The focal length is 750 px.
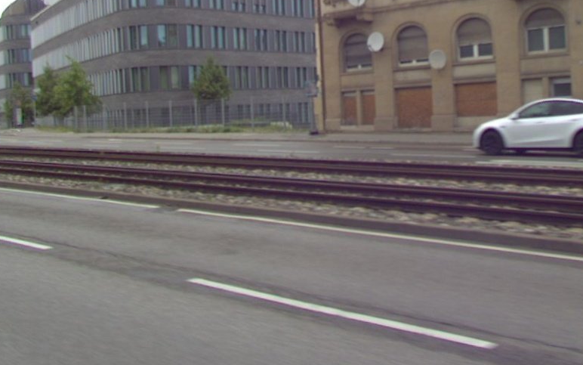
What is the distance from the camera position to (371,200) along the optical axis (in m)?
11.2

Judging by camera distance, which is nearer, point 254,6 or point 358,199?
point 358,199

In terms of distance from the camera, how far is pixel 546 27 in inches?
1145

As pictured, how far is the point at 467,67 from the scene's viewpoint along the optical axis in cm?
3158

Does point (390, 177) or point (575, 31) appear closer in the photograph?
point (390, 177)

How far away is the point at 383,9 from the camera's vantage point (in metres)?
34.5

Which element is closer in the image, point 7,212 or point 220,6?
point 7,212

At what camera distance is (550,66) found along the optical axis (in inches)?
1138

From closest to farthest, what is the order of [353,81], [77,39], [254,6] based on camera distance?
[353,81] → [254,6] → [77,39]

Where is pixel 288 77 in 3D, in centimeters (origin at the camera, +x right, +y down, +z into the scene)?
(-32, -1058, 7742)

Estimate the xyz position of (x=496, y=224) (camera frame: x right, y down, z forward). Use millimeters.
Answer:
(2556, 517, 9289)

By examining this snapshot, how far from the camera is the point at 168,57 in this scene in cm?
6775

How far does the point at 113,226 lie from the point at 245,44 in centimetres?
6396

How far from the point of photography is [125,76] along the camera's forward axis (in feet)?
225

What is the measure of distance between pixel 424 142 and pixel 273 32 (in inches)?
1867

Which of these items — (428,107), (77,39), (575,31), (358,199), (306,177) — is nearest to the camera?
(358,199)

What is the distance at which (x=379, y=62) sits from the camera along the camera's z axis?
3505 cm

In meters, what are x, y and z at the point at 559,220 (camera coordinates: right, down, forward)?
(3.27, 0.45, 9.07)

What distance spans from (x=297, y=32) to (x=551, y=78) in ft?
168

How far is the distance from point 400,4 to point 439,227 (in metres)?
26.4

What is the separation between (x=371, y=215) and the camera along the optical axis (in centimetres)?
1030

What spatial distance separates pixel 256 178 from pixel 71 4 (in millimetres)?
70629

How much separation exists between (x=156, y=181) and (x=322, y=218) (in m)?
7.53
